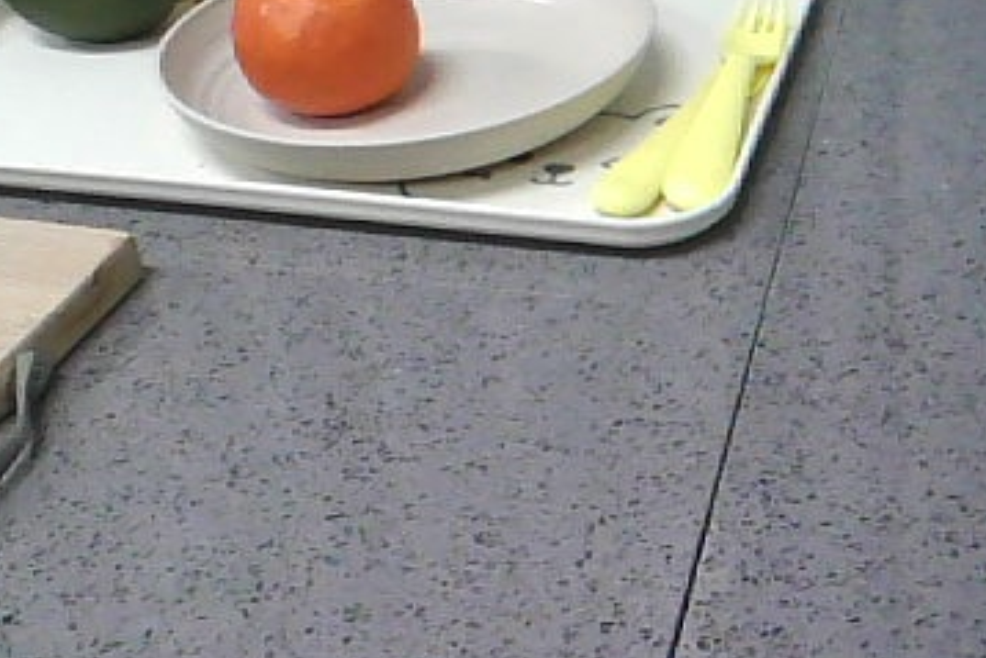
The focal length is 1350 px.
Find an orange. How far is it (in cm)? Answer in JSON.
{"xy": [323, 28], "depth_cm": 50.2}
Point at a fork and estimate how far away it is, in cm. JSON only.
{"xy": [698, 174], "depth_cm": 47.3}
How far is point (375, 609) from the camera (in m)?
0.336
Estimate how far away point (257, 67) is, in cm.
51.5
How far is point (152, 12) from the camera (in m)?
0.611
